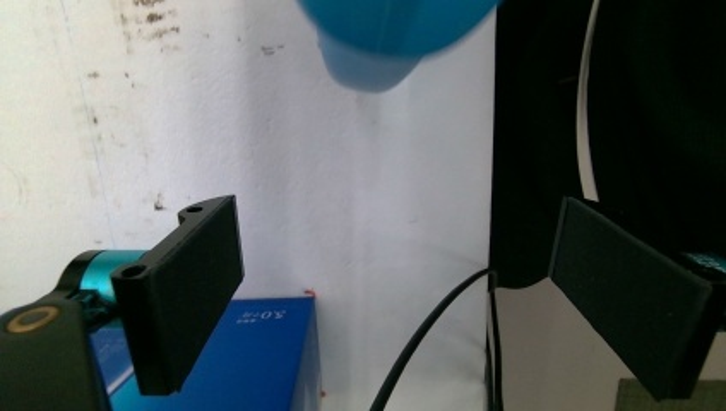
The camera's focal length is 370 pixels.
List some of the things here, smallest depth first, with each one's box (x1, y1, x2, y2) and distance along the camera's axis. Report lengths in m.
1. blue box: [91, 298, 320, 411], 0.228 m
2. black cloth: [490, 0, 726, 288], 0.309 m

